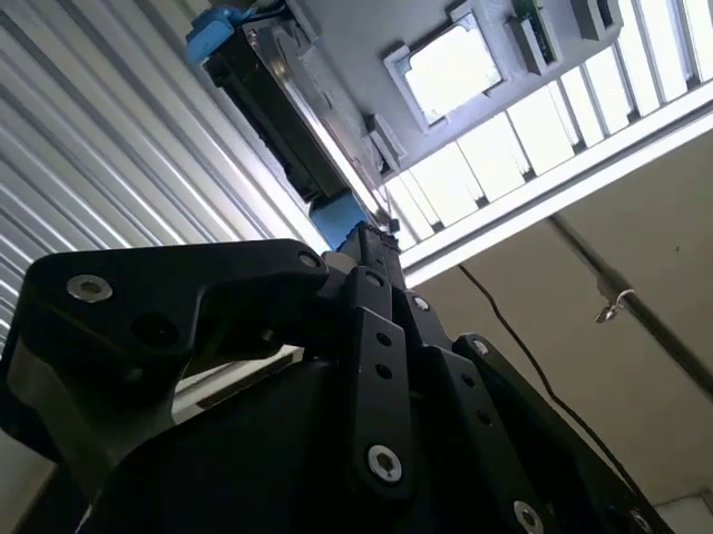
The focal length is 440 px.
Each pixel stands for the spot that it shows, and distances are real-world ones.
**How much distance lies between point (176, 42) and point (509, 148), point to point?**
9.3 in

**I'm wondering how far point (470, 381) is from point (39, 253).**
roughly 15.5 in

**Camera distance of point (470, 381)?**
About 3.8 in from the camera.

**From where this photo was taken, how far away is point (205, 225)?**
The depth is 13.8 in.

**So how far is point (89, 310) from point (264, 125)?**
Around 4.3 in, point to point.

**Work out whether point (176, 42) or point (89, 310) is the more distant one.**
Point (176, 42), I'd say.

